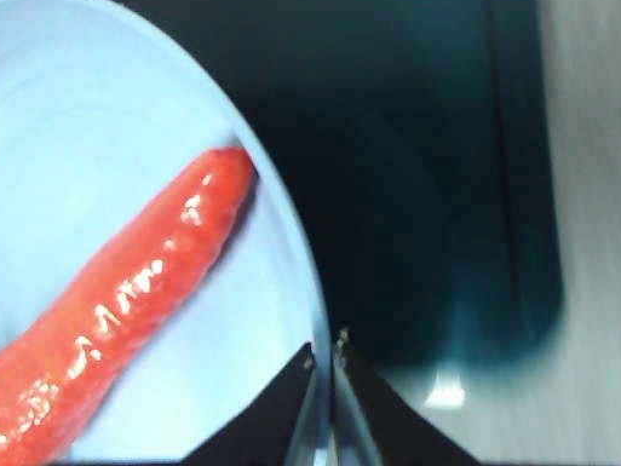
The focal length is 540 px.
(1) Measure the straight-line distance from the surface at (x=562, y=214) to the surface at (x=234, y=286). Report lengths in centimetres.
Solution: Best guess: 10.2cm.
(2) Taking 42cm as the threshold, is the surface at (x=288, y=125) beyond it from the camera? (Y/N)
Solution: N
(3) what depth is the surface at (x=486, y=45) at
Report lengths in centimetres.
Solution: The surface at (x=486, y=45) sits about 16.9cm away.
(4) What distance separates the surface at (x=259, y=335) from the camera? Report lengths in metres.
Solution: 0.162m from the camera.
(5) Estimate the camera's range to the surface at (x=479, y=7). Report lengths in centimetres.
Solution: About 16.9cm.
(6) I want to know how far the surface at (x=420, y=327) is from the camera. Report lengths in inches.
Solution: 7.1in.
